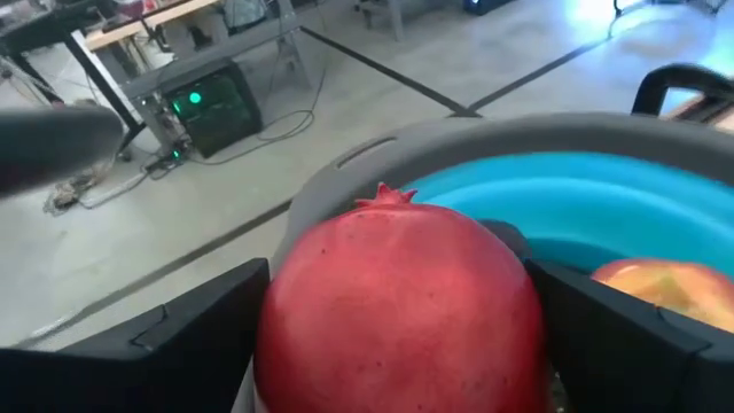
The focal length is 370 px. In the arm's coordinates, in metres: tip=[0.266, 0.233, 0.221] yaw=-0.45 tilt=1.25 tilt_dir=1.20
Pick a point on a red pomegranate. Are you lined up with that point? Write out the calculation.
Red pomegranate: pixel (395, 304)
Going straight down, the gripper lands at: (403, 275)
Error right in the picture ~ 0.001 m
Error up in the picture ~ -0.026 m
Picture right, in the arm's axes = (cos(yaw), sin(yaw)) = (cos(-0.45), sin(-0.45)) = (0.900, -0.435)
Picture up, in the arm's axes = (-sin(yaw), cos(yaw)) = (0.435, 0.900)
Move = error right * picture right + error up * picture up = 0.001 * (0.900, -0.435) + (-0.026) * (0.435, 0.900) = (-0.010, -0.024) m
Target = tip + move = (0.266, 0.233) + (-0.010, -0.024) = (0.256, 0.209) m
Length of the move = sqrt((-0.010)**2 + (-0.024)**2) = 0.026 m
Lined up (within 0.02 m)? 0.026 >= 0.02, so no
